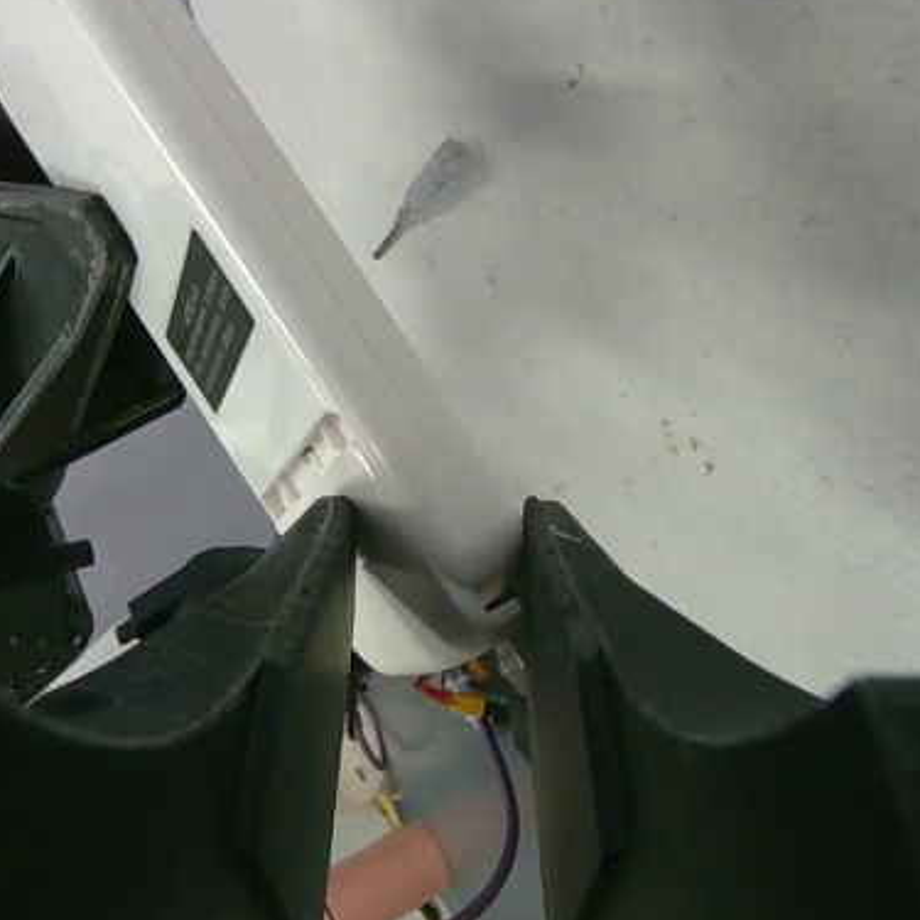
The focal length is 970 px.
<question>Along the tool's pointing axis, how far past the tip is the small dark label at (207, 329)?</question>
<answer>2.4 centimetres.</answer>
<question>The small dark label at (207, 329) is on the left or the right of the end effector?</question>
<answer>Left.</answer>
